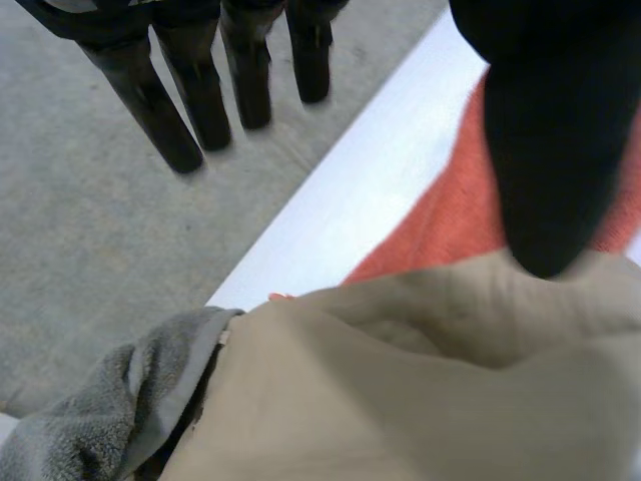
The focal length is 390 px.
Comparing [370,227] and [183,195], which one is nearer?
[370,227]

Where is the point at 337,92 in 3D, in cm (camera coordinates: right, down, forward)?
(2.7, -26.4, 68.5)

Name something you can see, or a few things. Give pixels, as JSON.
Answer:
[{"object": "grey cloth", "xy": [90, 430]}]

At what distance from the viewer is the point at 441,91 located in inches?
20.42

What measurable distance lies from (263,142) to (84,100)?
257 millimetres

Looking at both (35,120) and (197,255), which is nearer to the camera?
(35,120)

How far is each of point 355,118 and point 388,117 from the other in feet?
0.419

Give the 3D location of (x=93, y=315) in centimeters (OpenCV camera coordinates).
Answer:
(-34.2, 10.7, 58.5)

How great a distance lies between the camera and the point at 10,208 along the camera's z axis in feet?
1.698

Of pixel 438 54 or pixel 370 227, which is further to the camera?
pixel 438 54

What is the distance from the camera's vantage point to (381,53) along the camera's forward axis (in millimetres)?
707

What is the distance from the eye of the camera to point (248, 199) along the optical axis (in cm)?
65.3

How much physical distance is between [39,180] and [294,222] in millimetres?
350

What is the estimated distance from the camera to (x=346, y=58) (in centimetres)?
68.0

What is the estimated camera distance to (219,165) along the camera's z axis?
62.4 centimetres

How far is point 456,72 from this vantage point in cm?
52.2

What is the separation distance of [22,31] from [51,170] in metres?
0.171

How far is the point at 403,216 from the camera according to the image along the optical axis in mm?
396
